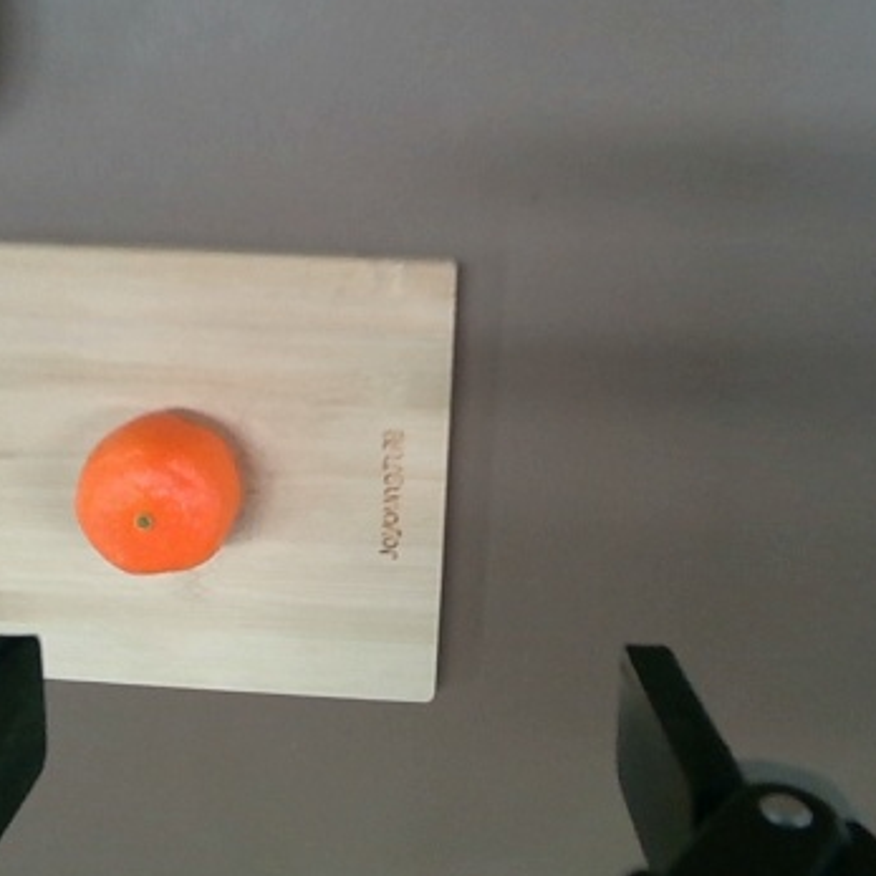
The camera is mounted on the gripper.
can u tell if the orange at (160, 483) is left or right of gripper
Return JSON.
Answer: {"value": "left"}
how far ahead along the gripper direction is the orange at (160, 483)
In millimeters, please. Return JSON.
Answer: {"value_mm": 269}
